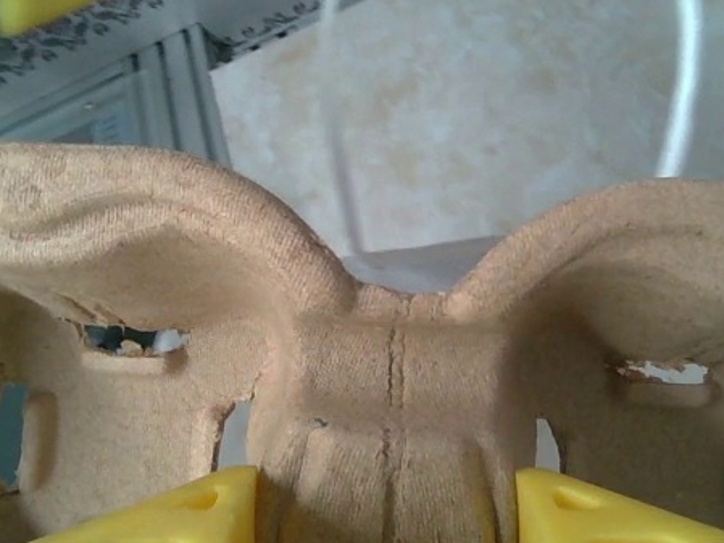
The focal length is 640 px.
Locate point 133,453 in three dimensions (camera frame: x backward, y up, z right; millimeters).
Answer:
(-127, -36, -45)

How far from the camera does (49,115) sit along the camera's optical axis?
0.643 metres

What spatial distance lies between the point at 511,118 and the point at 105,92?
40.3cm

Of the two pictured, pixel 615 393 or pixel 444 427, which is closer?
pixel 444 427

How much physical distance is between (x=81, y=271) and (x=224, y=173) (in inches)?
1.10

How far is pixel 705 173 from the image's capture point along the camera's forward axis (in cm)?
42.2

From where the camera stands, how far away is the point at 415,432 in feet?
0.281

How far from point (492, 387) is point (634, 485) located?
0.049m

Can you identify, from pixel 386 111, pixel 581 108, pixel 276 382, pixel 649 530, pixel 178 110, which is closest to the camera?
pixel 649 530

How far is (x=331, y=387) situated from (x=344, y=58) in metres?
0.510

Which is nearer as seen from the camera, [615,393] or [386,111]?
[615,393]

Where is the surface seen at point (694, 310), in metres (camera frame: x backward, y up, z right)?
(-0.094, -0.006, 0.050)

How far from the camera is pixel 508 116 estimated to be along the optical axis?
1.592 ft

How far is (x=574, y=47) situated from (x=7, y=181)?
48.6 cm

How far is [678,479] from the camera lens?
4.63 inches

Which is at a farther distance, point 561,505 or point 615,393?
point 615,393

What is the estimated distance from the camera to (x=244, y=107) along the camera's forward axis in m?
0.571

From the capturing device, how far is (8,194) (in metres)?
0.087

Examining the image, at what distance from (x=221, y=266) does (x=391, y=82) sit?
466 millimetres

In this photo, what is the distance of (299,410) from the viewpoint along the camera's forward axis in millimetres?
89

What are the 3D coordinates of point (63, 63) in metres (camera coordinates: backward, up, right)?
(-0.626, 0.205, -0.293)

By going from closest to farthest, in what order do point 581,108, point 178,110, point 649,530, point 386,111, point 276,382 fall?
point 649,530 → point 276,382 → point 581,108 → point 386,111 → point 178,110

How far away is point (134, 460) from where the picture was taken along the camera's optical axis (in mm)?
127
